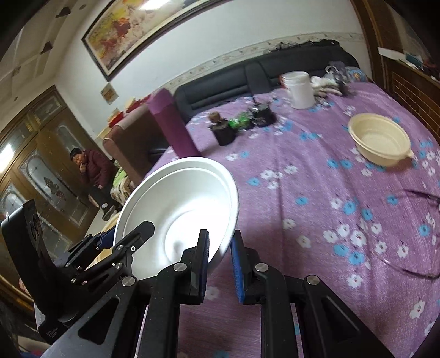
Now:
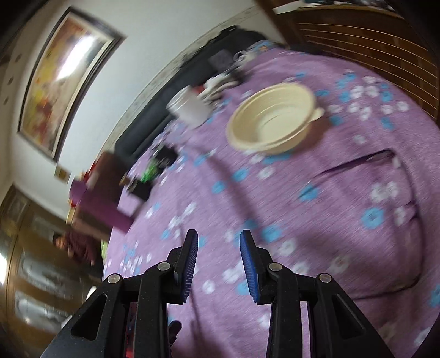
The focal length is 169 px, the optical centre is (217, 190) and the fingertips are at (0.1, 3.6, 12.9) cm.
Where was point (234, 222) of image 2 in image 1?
[345, 194]
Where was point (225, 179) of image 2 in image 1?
[337, 161]
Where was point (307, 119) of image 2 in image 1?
[406, 153]
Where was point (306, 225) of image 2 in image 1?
[389, 218]
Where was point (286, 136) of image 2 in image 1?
[389, 155]
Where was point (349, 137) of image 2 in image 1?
[419, 179]
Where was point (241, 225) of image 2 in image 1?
[351, 198]
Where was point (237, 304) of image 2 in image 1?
[332, 263]
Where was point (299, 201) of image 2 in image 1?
[387, 201]
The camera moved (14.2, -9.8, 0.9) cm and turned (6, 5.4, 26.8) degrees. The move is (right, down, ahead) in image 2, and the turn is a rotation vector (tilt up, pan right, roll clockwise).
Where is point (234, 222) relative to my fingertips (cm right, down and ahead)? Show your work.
Same point in image 1: (345, 194)
Lens distortion: too large to triangulate
Depth: about 22.0 cm
Right of the camera = (x - centre x) * depth / focal length = (234 - 217) * 22.0 / 169 = 2.2 cm
Down from the camera = (y - centre y) * depth / focal length = (222 - 190) * 22.0 / 169 = 4.2 cm
From the fingertips = (right, down, depth) - fingertips = (2.2, 4.2, 22.0) - (0.1, 3.6, 12.9) = (2.1, 0.6, 9.1) cm
If I closed now, would that point be between the fingertips? no
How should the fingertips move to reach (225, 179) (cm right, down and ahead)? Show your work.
Same point in image 1: (337, 161)
Lens distortion: too large to triangulate
Depth: about 27.0 cm
Right of the camera: about 1.4 cm
Down from the camera: about -1.6 cm
From the fingertips = (right, down, depth) - fingertips = (1.4, -1.6, 27.0) - (0.1, 3.6, 12.9) = (1.3, -5.2, 14.1) cm
If I closed now, would that point be between the fingertips? no
